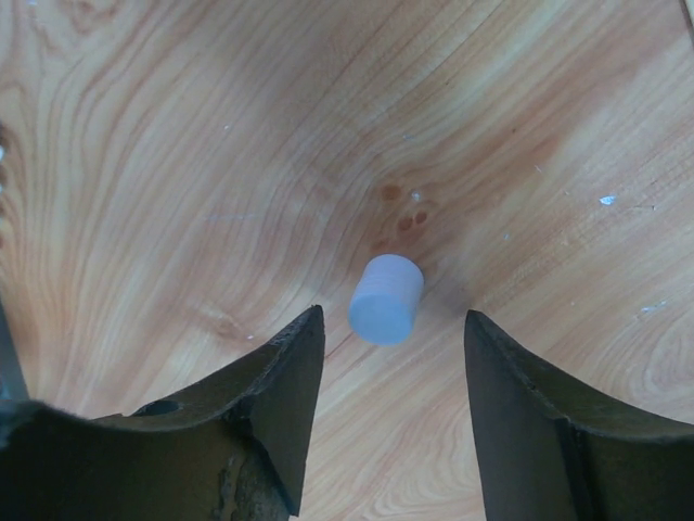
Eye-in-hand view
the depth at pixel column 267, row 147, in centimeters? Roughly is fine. ~14 centimeters
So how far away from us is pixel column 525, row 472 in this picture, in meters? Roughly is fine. ~0.08 meters
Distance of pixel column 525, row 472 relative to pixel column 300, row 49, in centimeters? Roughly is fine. ~11 centimeters
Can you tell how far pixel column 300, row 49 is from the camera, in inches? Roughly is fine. ~5 inches
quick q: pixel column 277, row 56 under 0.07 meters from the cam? no
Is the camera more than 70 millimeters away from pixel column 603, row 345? yes
